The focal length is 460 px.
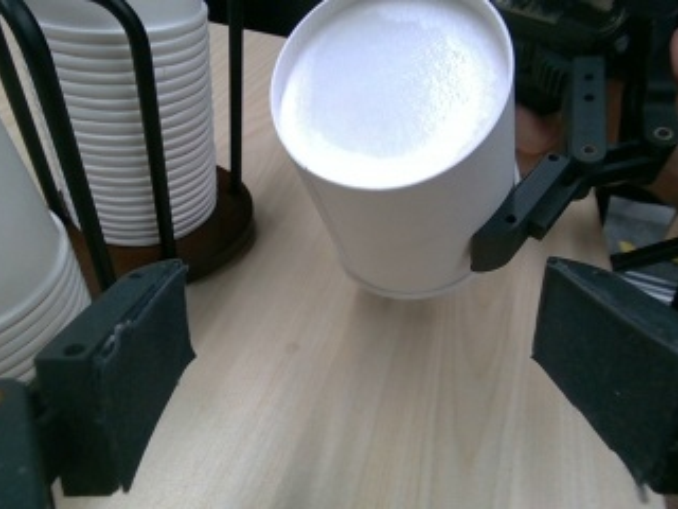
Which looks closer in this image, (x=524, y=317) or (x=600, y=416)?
(x=600, y=416)

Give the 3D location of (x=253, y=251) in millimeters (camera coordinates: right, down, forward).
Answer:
(-46, -2, 245)

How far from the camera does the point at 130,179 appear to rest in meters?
0.194

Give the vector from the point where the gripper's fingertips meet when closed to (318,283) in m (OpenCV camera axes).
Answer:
(-0.015, 0.007, 0.120)

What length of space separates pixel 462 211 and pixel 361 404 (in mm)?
102

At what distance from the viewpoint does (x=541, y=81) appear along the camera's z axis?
0.181 m

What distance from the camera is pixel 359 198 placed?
0.339 feet

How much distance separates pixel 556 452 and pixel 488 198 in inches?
4.75

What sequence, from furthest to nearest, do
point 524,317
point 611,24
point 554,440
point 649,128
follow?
point 524,317, point 554,440, point 611,24, point 649,128

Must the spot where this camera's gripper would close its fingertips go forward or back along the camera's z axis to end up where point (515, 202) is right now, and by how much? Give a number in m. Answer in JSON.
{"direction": "forward", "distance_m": 0.026}

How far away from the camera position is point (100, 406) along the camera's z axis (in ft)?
0.204

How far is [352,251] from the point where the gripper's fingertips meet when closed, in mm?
28

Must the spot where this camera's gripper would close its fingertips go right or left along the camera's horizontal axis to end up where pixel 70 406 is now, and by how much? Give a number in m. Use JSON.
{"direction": "left", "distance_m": 0.042}

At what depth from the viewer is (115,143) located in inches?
7.15

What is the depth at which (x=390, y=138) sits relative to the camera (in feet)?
0.331

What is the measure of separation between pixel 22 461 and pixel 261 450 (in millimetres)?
128

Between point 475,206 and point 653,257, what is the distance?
1334 millimetres

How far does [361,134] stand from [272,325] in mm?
128

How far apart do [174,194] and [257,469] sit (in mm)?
124

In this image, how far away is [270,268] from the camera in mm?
237

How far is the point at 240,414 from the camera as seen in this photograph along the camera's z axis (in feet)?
0.575

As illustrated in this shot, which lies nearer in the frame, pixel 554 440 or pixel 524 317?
pixel 554 440

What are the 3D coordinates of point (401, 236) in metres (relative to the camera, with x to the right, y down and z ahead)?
(0.016, -0.005, 0.121)

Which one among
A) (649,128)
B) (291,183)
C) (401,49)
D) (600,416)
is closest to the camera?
(600,416)

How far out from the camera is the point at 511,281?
0.843ft

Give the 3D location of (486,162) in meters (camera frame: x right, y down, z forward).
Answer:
(0.033, -0.021, 0.104)

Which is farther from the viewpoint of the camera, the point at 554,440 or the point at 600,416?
the point at 554,440
